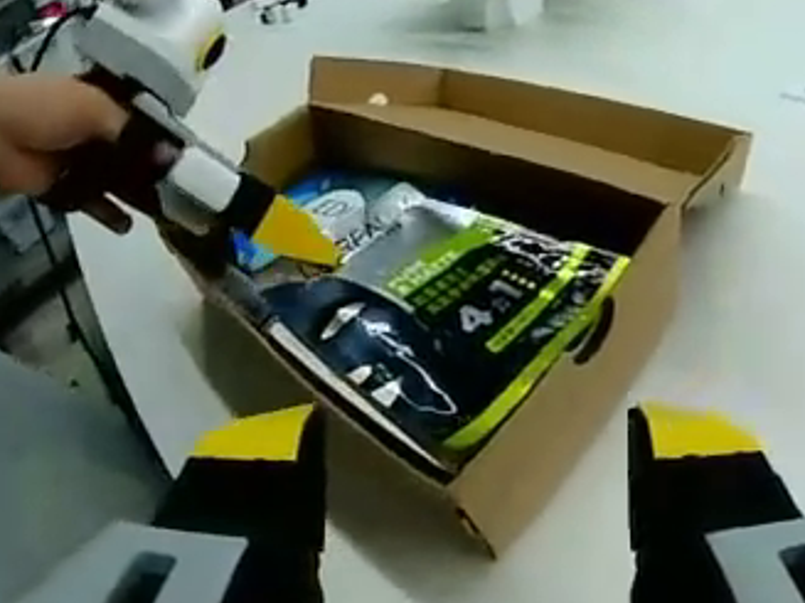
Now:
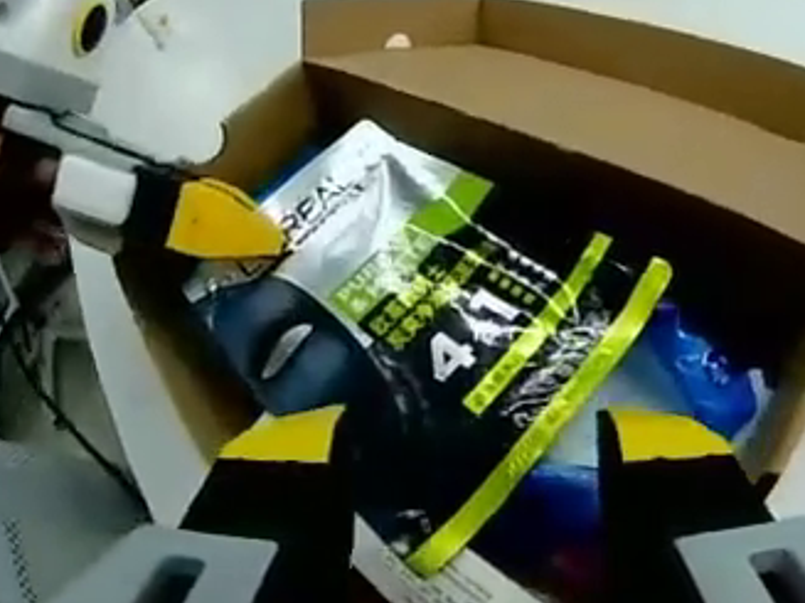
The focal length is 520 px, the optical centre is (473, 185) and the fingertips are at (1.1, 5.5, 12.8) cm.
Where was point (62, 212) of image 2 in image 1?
[168, 190]
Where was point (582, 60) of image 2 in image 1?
[515, 119]
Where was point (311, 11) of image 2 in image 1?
[317, 67]
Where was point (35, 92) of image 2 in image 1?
[163, 87]
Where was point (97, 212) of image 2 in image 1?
[203, 197]
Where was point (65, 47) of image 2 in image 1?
[191, 60]
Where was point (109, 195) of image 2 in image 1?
[217, 186]
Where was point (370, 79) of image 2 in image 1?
[362, 117]
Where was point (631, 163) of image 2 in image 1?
[533, 161]
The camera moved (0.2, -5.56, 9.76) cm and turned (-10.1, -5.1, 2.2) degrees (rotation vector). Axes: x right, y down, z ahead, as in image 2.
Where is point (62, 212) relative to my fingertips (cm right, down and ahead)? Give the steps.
Same point in image 1: (168, 190)
Lens distortion: too large to triangulate
Depth by eye ≈ 15.3 cm
Right of the camera ≈ -15.7 cm
Down from the camera ≈ 1.0 cm
From the fingertips = (right, down, depth) - fingertips = (-15.7, 1.0, 15.3) - (1.1, 5.5, 12.8) = (-16.8, -4.5, 2.5) cm
Between the fingers? no
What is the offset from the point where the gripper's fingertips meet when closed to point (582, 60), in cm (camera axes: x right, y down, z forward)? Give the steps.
Same point in image 1: (515, 119)
Lens distortion: too large to triangulate
Depth by eye ≈ 32.9 cm
Right of the camera ≈ 7.1 cm
Down from the camera ≈ -8.2 cm
From the fingertips = (right, down, depth) - fingertips = (7.1, -8.2, 32.9) - (1.1, 5.5, 12.8) = (6.0, -13.7, 20.1) cm
Between the fingers? no
